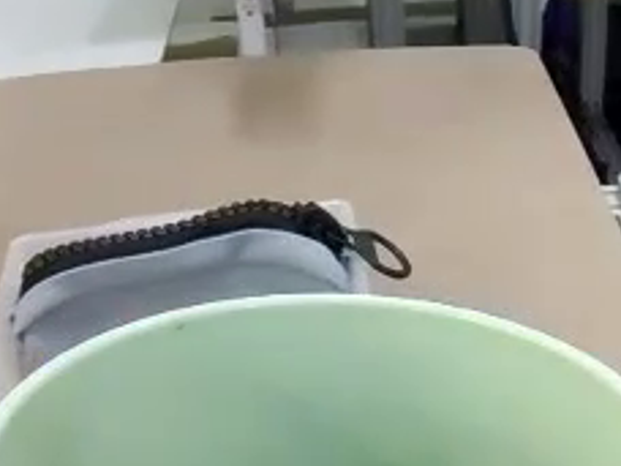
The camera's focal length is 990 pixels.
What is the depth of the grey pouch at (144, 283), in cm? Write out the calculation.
True span ~ 20.3 cm
Edges: (12, 317), (358, 229)
Span in the image = sqrt((358 - 12)**2 + (317 - 229)**2) = 357 px
Distance from the camera = focal length * true span / span in the image = 990 * 20.3 / 357 = 56.3 cm
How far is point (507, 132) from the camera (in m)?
0.82
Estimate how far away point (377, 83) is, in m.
0.92
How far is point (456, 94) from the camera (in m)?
0.89
